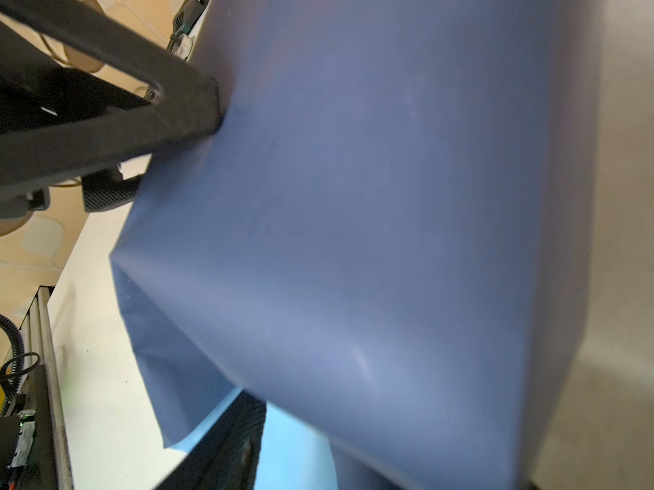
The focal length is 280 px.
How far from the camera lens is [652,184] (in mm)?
73

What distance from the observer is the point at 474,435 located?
5.3cm

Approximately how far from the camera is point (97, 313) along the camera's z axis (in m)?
0.329

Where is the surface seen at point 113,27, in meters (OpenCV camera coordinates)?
(-0.060, -0.058, 0.081)

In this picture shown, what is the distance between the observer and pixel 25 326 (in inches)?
19.86

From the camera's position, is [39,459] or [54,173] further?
[39,459]

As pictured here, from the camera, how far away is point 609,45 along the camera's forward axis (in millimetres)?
87

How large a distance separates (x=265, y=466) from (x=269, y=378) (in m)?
0.096

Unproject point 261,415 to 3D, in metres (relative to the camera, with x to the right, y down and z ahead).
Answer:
(-0.018, 0.044, 0.078)

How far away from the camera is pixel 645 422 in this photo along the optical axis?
0.065m

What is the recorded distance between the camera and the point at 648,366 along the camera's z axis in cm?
6.6

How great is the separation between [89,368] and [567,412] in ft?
1.270

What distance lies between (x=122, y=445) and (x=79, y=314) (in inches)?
8.78

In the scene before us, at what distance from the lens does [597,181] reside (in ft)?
0.265

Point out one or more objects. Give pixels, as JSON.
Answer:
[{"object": "paper", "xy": [370, 212]}]

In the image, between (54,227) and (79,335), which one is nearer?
(79,335)

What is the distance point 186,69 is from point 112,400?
11.03 inches
